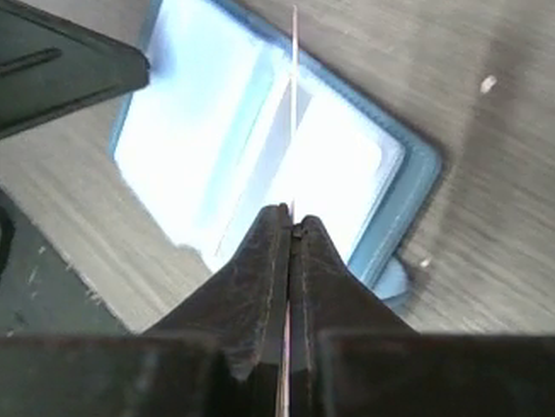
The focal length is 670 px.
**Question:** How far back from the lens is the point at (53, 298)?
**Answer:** 0.393 meters

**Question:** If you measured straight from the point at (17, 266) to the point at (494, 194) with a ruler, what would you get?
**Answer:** 0.315 meters

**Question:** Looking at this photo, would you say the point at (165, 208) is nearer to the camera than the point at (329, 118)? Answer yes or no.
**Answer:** no

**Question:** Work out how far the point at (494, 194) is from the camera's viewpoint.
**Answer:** 0.201 meters

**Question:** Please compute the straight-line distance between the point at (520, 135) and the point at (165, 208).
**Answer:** 0.157 meters

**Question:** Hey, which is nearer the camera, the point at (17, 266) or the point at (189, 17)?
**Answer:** the point at (189, 17)

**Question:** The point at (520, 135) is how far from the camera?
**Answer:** 0.192 meters

